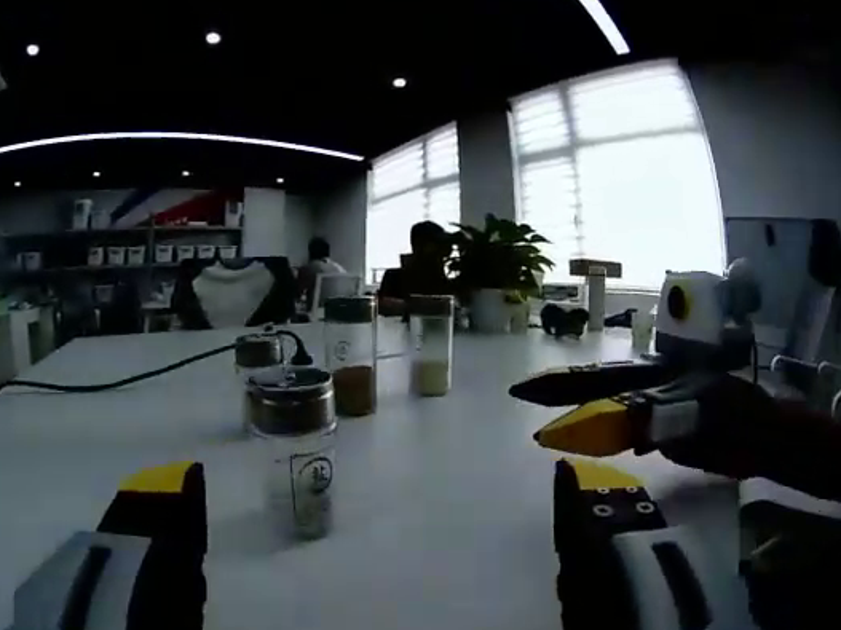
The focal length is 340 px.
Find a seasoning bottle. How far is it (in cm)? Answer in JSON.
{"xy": [348, 313], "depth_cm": 32.5}
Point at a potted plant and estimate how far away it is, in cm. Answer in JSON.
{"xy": [493, 263], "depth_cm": 95.7}
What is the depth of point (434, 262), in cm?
108.1
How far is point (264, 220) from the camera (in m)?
4.862
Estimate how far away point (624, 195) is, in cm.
180.5
